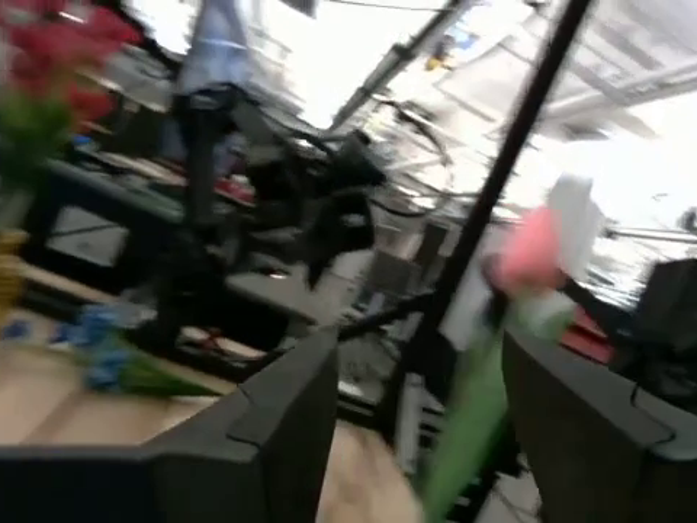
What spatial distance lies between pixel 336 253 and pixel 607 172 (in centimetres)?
402.0

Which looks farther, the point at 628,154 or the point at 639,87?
the point at 628,154

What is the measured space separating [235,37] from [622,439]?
129.1 centimetres

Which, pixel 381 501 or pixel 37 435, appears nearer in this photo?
pixel 37 435

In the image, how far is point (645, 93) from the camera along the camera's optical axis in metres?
2.81

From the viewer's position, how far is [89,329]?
1.782 ft

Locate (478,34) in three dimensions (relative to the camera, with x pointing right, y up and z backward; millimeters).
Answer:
(921, 1608, -3270)

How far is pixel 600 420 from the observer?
0.06 m

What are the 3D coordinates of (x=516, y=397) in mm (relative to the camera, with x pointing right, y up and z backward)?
(35, -28, -95)

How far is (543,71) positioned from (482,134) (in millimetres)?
3762

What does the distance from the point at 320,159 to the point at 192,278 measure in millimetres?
257

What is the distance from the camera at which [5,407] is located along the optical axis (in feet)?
1.37

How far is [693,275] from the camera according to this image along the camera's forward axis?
1.92 meters

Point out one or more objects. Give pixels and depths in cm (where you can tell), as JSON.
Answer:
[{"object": "pink tulip bud", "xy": [536, 247]}, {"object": "green stem", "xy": [471, 408], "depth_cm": 17.8}]

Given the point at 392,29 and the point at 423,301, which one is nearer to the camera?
the point at 423,301

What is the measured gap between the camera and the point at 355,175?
0.51 metres

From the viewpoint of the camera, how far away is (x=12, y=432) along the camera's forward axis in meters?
0.39

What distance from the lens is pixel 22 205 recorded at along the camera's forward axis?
44.2cm
